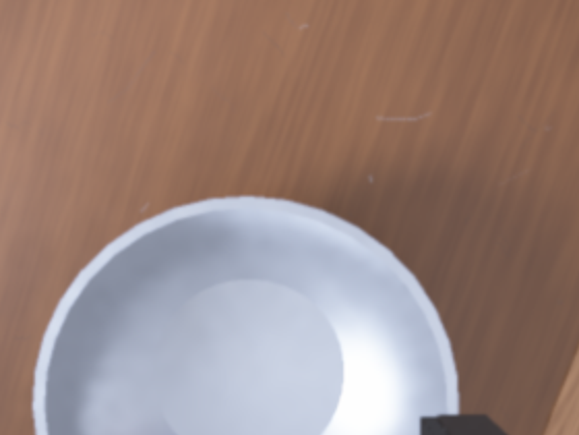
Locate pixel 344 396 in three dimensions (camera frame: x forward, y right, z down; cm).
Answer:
(21.9, 1.7, 5.7)

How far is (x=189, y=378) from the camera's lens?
21.8cm

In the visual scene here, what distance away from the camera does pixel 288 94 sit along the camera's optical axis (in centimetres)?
21.6

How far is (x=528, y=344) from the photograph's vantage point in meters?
0.224

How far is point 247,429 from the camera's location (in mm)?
220

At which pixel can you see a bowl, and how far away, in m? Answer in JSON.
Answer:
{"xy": [242, 400], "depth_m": 0.219}

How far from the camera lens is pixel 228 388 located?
0.218 m

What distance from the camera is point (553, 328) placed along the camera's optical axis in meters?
0.224

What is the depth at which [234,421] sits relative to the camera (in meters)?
0.219

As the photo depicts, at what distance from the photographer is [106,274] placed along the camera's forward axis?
189 millimetres
